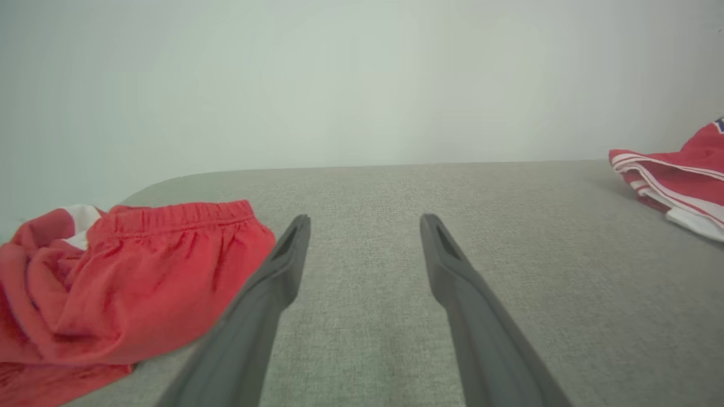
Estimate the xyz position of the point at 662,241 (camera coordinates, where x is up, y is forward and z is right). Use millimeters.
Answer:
(-21, 221, 254)

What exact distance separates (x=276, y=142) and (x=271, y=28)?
0.183 metres

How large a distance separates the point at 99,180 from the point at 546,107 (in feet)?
2.920

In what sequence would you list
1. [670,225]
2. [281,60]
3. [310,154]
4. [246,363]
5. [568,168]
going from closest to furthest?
[246,363]
[670,225]
[568,168]
[281,60]
[310,154]

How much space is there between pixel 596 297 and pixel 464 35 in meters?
0.432

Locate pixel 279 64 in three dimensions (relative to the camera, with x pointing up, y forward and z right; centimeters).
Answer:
(25.1, 44.7, -13.7)

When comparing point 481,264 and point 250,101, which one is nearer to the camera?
point 481,264

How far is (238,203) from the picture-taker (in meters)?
0.205

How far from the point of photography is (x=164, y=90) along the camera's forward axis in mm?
460

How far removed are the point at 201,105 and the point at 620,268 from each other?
23.57 inches

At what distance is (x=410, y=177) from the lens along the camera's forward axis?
33.8cm

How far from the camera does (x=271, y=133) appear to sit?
50.5 centimetres

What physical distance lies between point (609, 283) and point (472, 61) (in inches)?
16.10

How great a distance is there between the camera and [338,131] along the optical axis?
1.669ft

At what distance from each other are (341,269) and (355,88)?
373 mm

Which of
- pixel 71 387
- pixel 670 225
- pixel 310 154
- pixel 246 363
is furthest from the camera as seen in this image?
pixel 310 154

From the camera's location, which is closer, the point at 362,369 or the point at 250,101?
the point at 362,369

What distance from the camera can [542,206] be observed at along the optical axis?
26.8 centimetres

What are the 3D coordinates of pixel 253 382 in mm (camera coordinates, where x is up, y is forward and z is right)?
(-39, 62, -25)

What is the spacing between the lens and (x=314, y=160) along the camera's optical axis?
1.753 feet

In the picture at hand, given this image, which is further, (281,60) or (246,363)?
(281,60)

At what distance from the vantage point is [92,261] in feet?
0.497

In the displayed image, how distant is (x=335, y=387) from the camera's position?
142 millimetres
